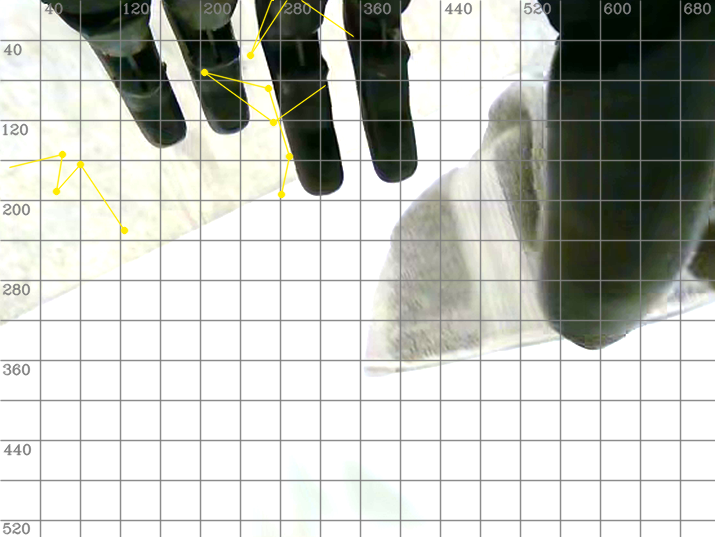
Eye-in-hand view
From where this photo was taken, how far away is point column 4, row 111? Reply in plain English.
From the viewpoint of this photo, point column 4, row 111 is 53.5 cm away.

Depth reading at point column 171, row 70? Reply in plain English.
From the viewpoint of this photo, point column 171, row 70 is 61.3 cm away.

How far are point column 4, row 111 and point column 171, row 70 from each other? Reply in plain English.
The 3D distance between point column 4, row 111 and point column 171, row 70 comes to 17.8 cm.

